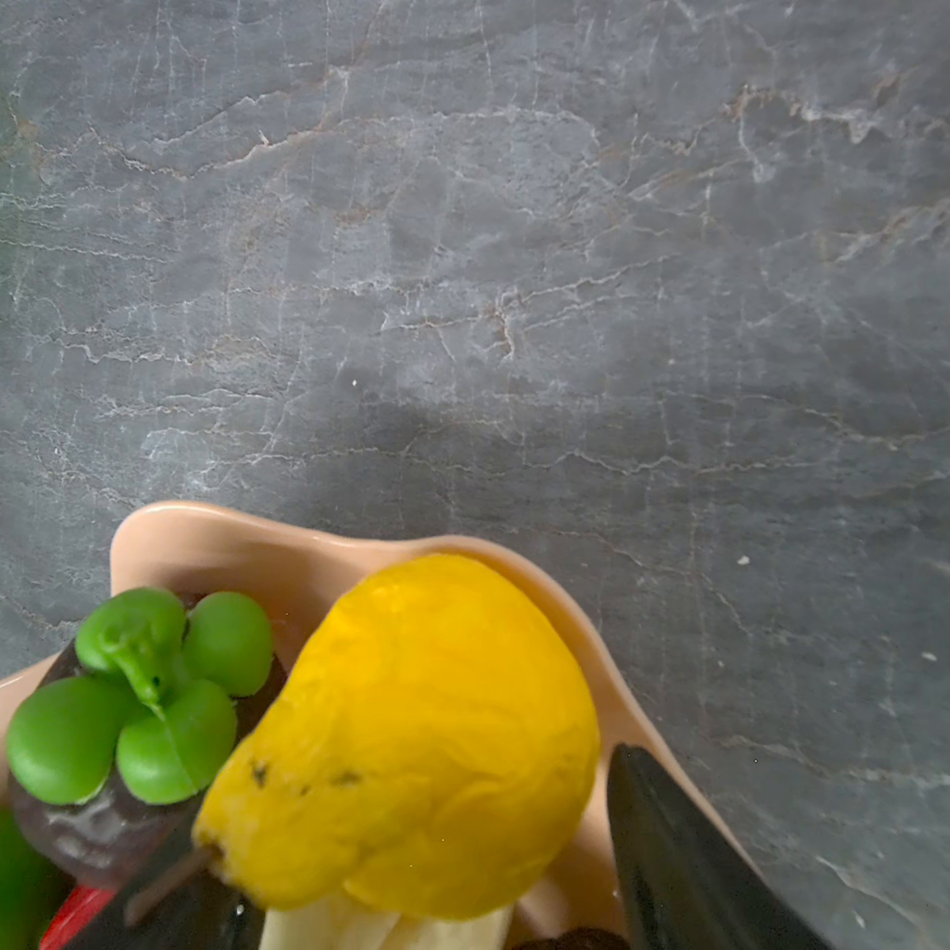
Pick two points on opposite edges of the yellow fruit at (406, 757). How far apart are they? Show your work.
Physical size ≈ 4.3 cm
Endpoints: (289, 678), (553, 856)
Size in the image = √((553 - 289)² + (856 - 678)²) = 318 px
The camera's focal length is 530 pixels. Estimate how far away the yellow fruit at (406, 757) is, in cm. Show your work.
Depth = focal length × physical size / size in the image = 530 × 4.3 / 318 = 7.2 cm
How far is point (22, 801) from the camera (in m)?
0.108
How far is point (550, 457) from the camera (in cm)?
17.2
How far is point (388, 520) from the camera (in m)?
0.188
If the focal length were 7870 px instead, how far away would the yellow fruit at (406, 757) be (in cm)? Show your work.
Depth = focal length × physical size / size in the image = 7870 × 4.3 / 318 = 106.4 cm
